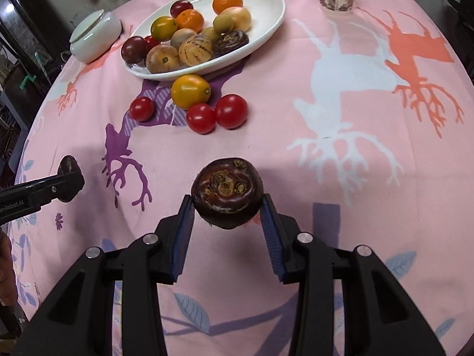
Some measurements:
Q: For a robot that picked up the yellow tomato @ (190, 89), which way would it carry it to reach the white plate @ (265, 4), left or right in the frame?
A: right
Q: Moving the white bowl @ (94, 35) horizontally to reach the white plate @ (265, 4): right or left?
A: right
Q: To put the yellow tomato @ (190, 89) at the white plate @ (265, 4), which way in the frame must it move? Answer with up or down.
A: up
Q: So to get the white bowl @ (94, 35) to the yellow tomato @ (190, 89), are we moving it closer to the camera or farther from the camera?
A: closer
